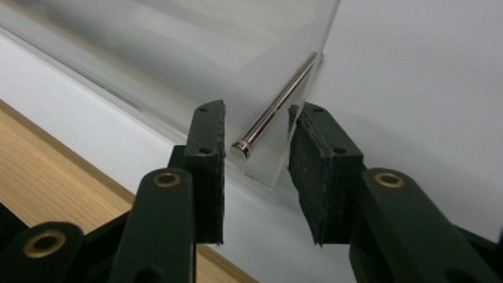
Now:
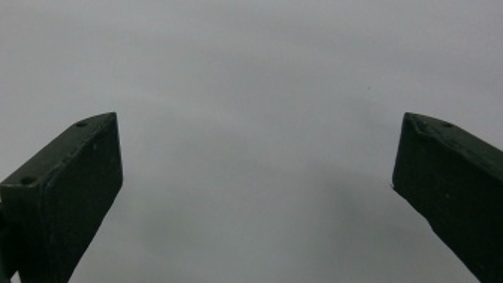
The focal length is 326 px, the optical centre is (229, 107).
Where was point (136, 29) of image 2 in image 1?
out of view
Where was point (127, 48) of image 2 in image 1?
out of view
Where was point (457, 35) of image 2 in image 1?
out of view
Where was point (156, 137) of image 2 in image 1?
[451, 14]
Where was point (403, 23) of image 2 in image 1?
out of view
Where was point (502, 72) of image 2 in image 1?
out of view
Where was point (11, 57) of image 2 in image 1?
out of view
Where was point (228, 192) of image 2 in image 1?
out of view
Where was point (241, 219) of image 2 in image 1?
out of view
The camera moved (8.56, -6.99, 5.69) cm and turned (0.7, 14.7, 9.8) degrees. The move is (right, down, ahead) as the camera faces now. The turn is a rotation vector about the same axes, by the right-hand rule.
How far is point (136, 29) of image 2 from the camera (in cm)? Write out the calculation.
Match in image 1: out of view, so can't triangulate
Depth by eye ≈ 15.1 cm
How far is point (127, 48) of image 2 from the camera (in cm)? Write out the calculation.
Match in image 1: out of view, so can't triangulate
Depth by eye ≈ 14.5 cm
